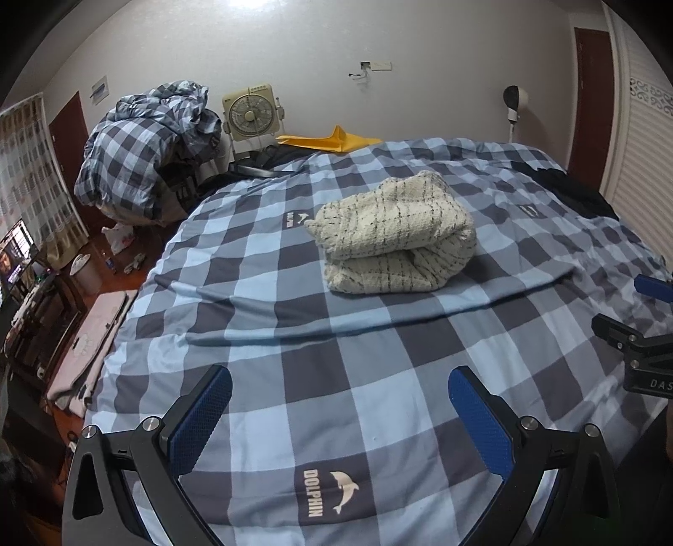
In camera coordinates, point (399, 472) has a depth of 21 cm.
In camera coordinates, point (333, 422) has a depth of 26 cm.
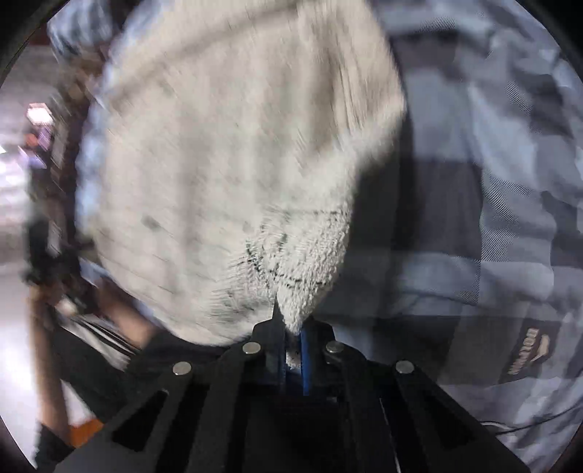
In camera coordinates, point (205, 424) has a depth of 4 cm.
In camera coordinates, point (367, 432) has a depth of 4 cm.
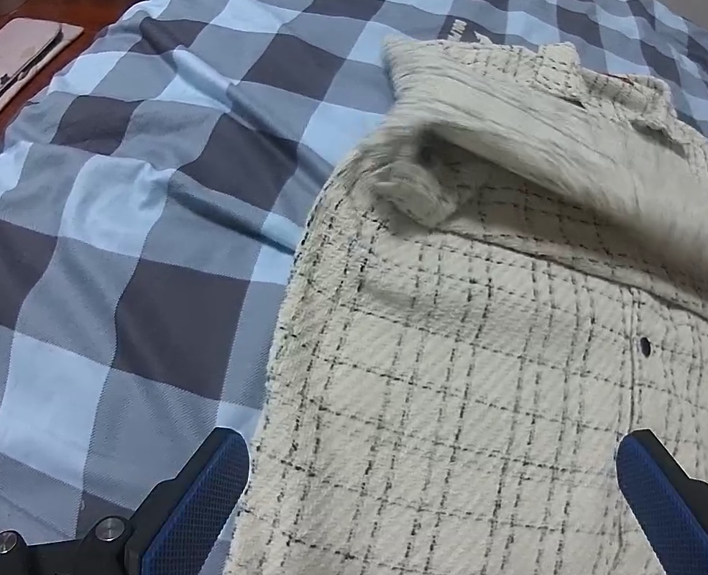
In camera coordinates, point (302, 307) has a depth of 25 cm.
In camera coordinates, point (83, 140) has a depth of 30 cm.
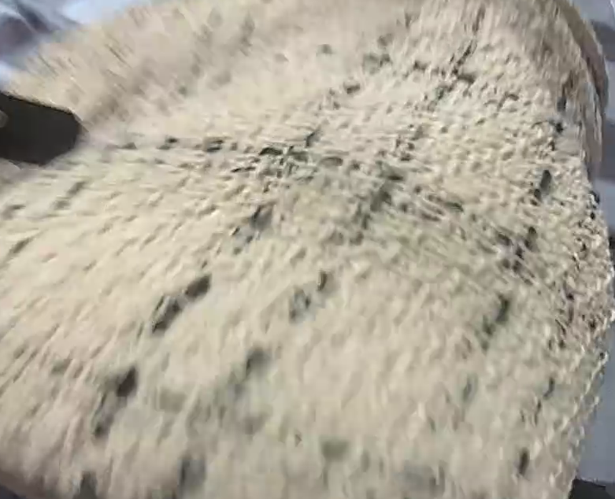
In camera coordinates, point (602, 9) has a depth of 35 cm.
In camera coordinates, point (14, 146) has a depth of 10 cm.
